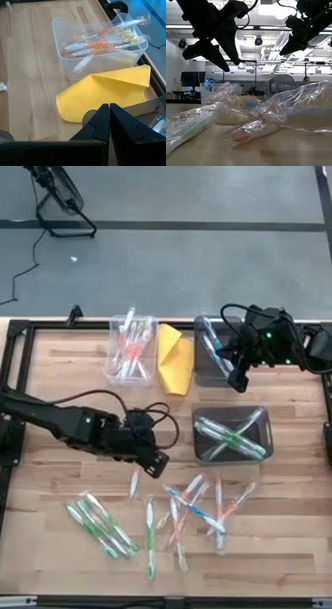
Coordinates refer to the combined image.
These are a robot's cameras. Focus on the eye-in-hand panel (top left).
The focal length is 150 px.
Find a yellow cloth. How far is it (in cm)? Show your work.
Location: (103, 94)
Endpoints: (56, 107), (149, 77)
Span in the image = √((149 − 56)² + (107 − 77)²) = 98 px
True span ≈ 20.3 cm
Distance from the camera = focal length × true span / span in the image = 150 × 20.3 / 98 = 31.1 cm
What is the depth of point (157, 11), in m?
2.37
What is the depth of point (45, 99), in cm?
31.6
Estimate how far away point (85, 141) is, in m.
0.04
